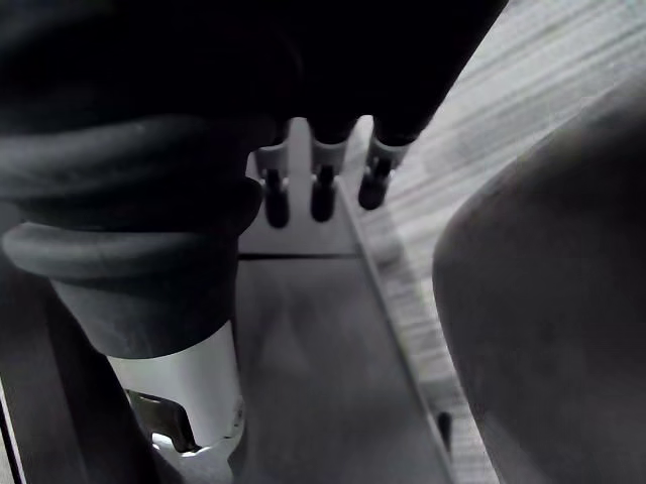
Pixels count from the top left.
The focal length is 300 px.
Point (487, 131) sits 51.9 cm from the camera.
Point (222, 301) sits 7.3 cm from the camera.
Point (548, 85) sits 47.3 cm from the camera.
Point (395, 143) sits 11.5 cm from the camera.
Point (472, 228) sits 15.1 cm from the camera.
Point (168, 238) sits 5.6 cm from the camera.
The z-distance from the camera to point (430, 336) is 58.9 cm.
